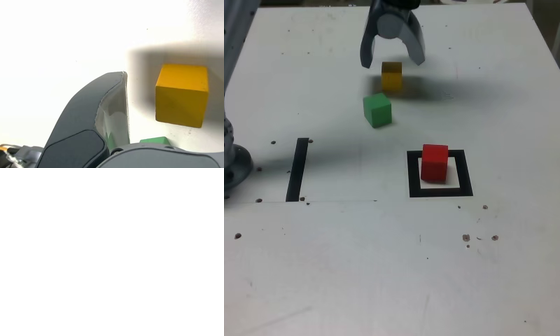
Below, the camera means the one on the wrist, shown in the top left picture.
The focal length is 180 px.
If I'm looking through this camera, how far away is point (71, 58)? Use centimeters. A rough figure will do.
21
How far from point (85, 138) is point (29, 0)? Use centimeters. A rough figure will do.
18
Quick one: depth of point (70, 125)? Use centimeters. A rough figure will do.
8
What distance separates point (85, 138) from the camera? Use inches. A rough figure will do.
3
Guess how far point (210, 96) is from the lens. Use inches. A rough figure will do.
7
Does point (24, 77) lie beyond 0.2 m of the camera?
yep
